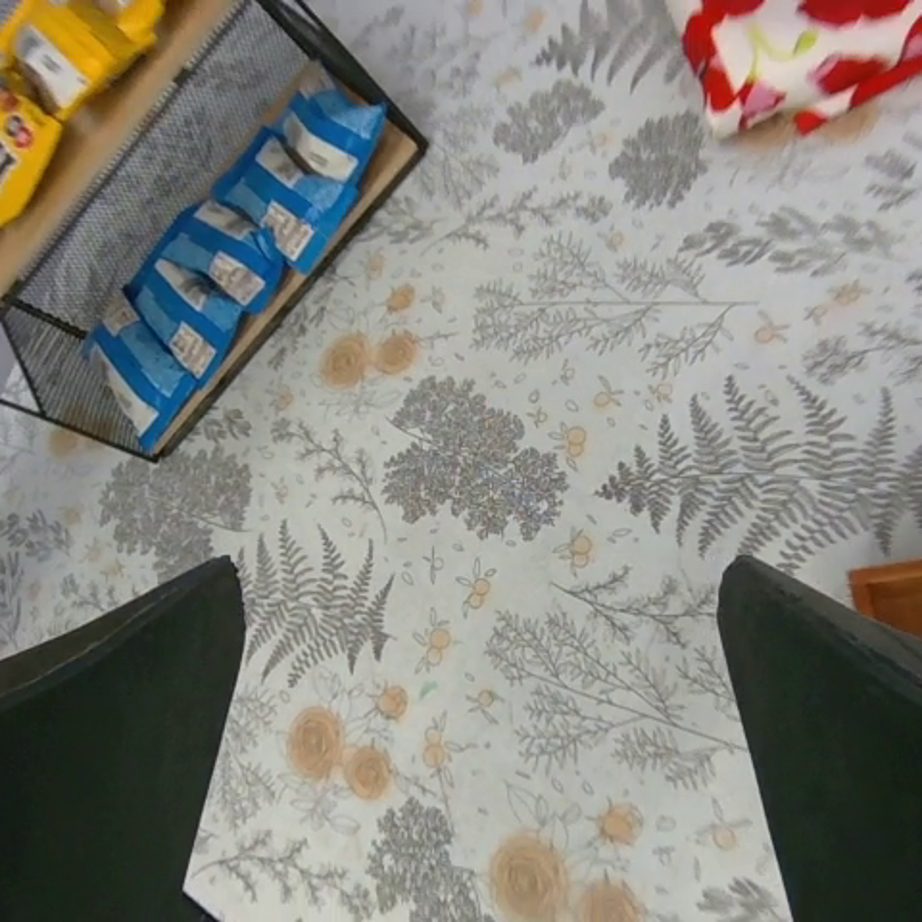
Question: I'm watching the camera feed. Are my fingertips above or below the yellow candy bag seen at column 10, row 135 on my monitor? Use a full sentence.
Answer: In the frame, the fingertips are below the yellow candy bag seen at column 10, row 135.

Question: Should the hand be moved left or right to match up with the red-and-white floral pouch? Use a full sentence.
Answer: Compared with the jaws, the red-and-white floral pouch is off to the right.

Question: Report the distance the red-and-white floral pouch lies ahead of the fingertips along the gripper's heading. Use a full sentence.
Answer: For the fingertips to be even with the red-and-white floral pouch, the arm must advance 0.334 m.

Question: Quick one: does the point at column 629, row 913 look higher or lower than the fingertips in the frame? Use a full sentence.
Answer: The point at column 629, row 913 is lower in the frame.

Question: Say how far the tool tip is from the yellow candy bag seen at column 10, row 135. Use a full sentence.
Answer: Measured at the fingertips, my distance to the yellow candy bag seen at column 10, row 135 is 0.435 m.

